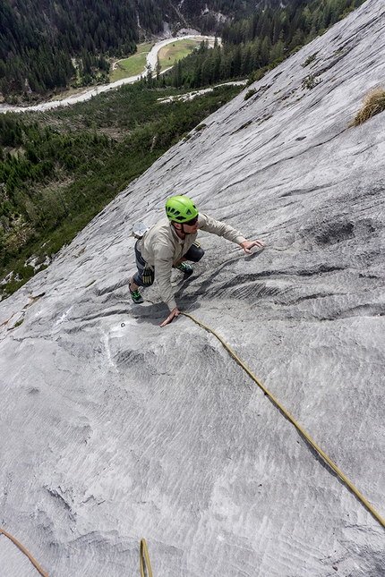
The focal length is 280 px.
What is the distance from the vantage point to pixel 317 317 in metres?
4.32

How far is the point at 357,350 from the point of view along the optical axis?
11.8ft

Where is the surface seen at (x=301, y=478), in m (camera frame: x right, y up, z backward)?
(1.19, -2.08, -3.03)

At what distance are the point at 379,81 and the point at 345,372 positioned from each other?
10.1 m

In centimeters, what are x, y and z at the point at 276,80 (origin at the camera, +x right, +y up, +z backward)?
(663, 1652, -2189)

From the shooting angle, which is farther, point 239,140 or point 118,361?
point 239,140

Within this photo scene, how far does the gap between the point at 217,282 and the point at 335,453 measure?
4129mm

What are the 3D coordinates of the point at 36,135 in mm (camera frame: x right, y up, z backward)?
(-33337, 32668, -58969)

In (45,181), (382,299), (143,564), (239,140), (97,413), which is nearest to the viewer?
(143,564)

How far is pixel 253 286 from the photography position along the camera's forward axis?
5574mm

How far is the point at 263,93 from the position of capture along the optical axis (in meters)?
21.6

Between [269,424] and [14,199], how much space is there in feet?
160

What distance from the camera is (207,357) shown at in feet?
15.8

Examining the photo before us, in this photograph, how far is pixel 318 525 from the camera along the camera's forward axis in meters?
2.71

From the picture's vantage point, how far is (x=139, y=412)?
4672mm

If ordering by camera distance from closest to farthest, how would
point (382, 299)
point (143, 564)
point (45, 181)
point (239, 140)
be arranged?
point (143, 564), point (382, 299), point (239, 140), point (45, 181)

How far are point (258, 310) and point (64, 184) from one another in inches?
2008

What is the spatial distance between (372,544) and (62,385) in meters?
6.02

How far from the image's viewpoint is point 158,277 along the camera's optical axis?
5.68 m

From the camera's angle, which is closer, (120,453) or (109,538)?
(109,538)

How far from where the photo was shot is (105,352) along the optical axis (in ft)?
21.4

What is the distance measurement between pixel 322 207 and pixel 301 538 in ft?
18.0

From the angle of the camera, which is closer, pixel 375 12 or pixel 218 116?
pixel 375 12
